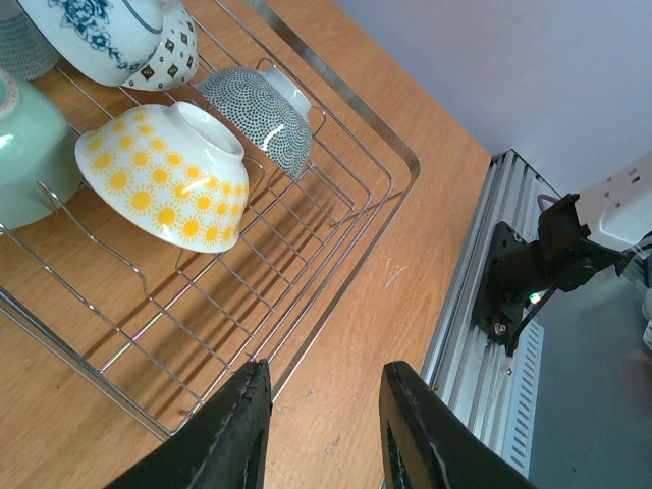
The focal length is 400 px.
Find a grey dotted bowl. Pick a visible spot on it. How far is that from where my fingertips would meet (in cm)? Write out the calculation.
Where the fingertips would meet: at (325, 382), depth ~ 9.5 cm
Grey dotted bowl: at (260, 113), depth ~ 30.6 cm
Forward = object depth - fingertip depth = 30.6 - 9.5 = 21.1 cm
Right of the fingertips ~ -4.9 cm
Down from the fingertips ~ -13.2 cm
Total distance = sqrt(forward**2 + right**2 + down**2) = sqrt(21.1**2 + (-4.9)**2 + (-13.2)**2) = 25.4 cm
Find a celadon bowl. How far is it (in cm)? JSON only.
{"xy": [25, 153], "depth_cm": 23.6}
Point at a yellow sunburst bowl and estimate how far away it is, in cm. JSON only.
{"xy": [164, 173], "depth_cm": 23.1}
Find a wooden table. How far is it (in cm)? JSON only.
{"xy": [428, 256], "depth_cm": 49.9}
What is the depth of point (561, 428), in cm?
47.8
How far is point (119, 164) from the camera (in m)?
0.227
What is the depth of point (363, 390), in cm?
37.0
